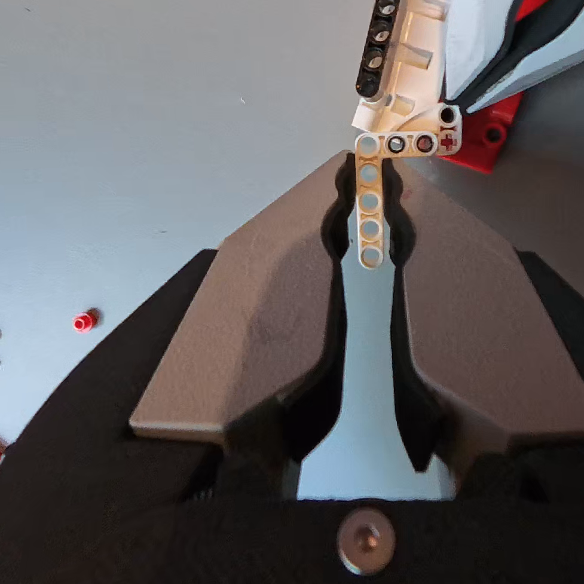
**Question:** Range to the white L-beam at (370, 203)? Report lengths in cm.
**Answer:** 13.6 centimetres.

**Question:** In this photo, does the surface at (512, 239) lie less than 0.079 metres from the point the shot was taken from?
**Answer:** No.

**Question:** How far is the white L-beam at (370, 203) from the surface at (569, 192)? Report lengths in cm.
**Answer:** 6.9 centimetres.

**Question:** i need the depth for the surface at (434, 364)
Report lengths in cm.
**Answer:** 7.3 centimetres.

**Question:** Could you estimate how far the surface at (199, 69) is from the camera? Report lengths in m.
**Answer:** 0.170 metres.

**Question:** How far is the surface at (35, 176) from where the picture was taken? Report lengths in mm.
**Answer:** 198 millimetres.

